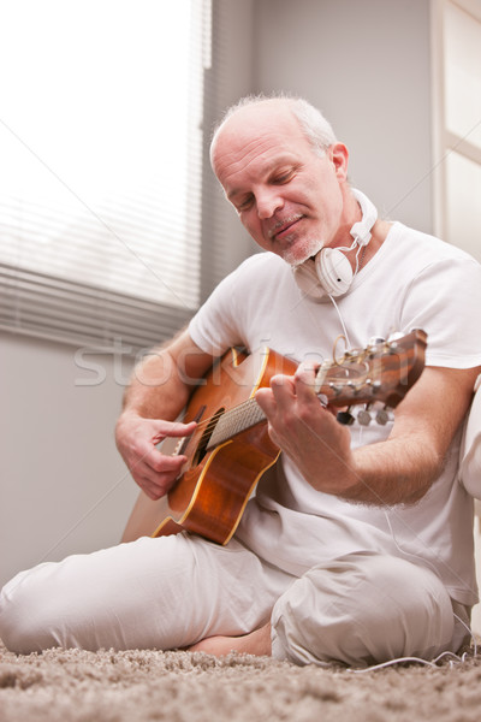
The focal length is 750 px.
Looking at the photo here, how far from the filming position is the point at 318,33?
2.59 meters

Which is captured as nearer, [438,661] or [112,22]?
[438,661]

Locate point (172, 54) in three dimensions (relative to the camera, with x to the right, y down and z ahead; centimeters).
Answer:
(-23, -104, 254)

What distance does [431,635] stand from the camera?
3.13ft

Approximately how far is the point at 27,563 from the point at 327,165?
1.26 meters

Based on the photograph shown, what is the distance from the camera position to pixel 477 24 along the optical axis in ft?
7.04

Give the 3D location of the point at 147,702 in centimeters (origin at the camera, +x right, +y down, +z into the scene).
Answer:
(-8, 28, 60)

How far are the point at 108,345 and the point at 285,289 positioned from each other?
93cm

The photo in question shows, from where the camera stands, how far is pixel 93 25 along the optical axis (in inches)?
91.0

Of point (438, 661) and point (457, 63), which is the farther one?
point (457, 63)

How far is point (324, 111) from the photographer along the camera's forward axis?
2.51 meters

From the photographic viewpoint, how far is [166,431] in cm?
150

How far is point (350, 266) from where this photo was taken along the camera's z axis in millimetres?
1249

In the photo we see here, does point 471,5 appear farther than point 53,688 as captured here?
Yes

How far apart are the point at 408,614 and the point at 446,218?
135cm

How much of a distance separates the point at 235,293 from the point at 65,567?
62 cm

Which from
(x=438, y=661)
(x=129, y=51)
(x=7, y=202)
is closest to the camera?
(x=438, y=661)

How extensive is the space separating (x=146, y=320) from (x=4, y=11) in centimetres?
96

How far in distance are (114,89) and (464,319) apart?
1.65 m

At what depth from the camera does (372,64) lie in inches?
94.4

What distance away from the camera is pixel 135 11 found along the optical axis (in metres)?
2.45

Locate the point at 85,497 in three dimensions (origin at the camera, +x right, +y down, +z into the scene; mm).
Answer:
(-429, 379, 2072)

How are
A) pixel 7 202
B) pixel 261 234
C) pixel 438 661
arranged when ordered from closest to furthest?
1. pixel 438 661
2. pixel 261 234
3. pixel 7 202
